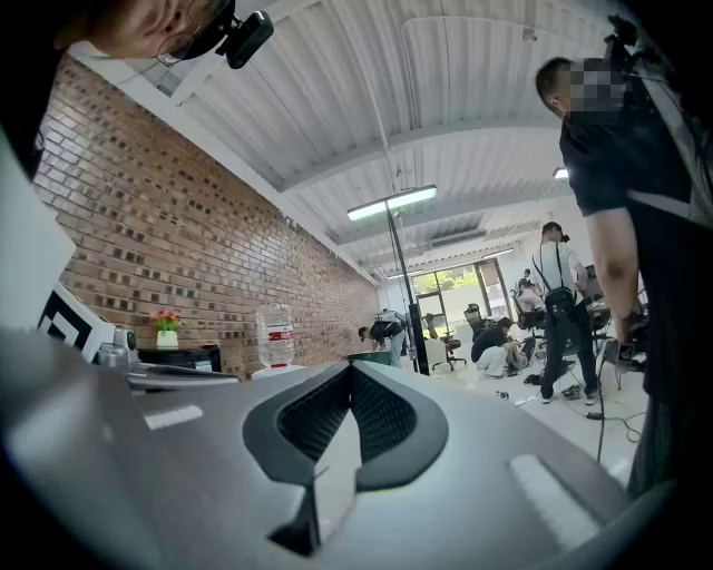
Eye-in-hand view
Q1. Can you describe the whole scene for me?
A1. This is a fisheye view of a bright workspace with a brick wall on the left and a pale arched ceiling with strip lights. Several people are standing, bending or crouching around the room, with office chairs and cables on the floor near them. Dark, textured gripper fingers are in the foreground, and large windows show greenery at the far end.

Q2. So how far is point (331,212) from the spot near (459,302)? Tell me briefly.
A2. 3.4 m

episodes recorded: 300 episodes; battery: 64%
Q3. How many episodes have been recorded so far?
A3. 300 episodes have been recorded.

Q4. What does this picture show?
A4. It shows a gripper's view of a busy indoor workspace where several people are gathered among chairs, cables and equipment.

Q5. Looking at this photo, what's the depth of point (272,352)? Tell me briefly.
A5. Estimated at 0.9 m.

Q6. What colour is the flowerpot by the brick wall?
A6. The flowerpot is white.

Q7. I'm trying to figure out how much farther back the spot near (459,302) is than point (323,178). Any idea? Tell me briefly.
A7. 2.0 m more distance.

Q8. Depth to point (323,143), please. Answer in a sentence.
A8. It's 1.3 m away.

